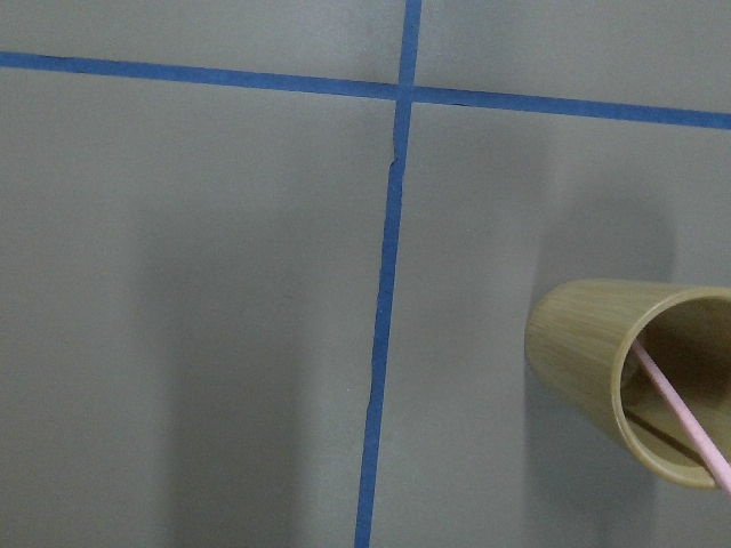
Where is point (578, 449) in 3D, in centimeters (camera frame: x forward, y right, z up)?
(34.7, 13.9, -11.6)

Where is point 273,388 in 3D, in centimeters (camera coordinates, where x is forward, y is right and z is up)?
(34.8, -6.1, -7.7)

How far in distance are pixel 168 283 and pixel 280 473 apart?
0.145m

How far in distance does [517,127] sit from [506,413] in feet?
0.613

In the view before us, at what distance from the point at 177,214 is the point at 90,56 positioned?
11.7 cm

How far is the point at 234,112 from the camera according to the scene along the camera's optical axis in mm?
343

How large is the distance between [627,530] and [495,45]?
1.081 ft

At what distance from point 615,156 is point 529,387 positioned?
0.523 feet

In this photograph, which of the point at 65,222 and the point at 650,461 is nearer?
the point at 650,461

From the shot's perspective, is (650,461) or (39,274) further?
(39,274)

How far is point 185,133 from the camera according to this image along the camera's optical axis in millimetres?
344

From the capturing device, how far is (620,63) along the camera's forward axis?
339mm

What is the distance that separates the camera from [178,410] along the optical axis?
1.145ft

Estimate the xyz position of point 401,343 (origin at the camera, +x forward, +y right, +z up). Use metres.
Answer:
(0.346, 0.023, -0.046)

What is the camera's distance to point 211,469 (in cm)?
35.0

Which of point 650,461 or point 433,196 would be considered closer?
point 650,461

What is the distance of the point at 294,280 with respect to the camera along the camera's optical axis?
34.6 centimetres

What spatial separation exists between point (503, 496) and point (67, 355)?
302 mm

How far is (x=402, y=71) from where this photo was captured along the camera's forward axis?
0.341 meters

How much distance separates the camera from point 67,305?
348 millimetres

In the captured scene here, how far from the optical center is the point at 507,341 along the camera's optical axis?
346mm
